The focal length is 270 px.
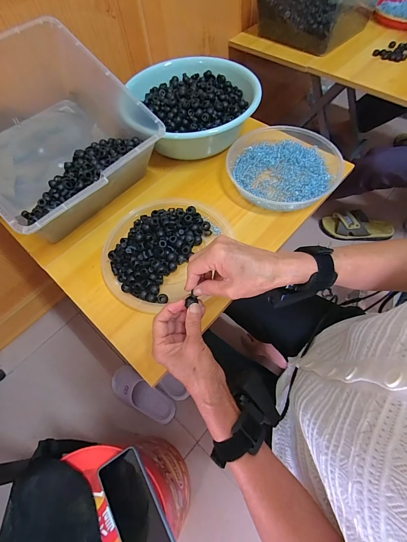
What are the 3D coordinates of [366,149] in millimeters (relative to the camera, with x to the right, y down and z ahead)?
(717, -537, 1185)

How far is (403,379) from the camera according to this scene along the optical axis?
0.19 meters

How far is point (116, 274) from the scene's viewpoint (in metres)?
0.47

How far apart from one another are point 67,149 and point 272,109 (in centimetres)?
118.5

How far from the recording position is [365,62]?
0.76 m

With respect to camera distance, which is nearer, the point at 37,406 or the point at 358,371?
the point at 358,371

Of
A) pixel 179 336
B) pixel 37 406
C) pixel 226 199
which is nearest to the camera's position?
pixel 179 336

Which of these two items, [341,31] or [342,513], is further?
[341,31]

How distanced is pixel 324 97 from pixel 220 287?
103.6cm

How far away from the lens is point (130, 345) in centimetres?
41.5

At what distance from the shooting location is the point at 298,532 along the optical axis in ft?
0.81

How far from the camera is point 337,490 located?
207mm

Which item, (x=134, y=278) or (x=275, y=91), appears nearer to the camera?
(x=134, y=278)

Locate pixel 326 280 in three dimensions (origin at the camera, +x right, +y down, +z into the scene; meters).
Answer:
(0.141, 0.011, 0.309)

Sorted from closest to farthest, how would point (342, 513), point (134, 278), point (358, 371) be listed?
point (342, 513) < point (358, 371) < point (134, 278)

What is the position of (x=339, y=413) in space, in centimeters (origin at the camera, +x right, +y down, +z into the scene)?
(12.3, 12.8, 24.2)

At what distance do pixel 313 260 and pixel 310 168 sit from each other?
34.3 centimetres

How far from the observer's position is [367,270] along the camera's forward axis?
312 mm

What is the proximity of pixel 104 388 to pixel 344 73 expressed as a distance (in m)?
1.17

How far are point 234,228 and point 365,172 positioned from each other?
551 millimetres

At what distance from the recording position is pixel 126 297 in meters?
0.45

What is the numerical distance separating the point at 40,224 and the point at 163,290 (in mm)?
207

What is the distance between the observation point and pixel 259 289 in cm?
29.7
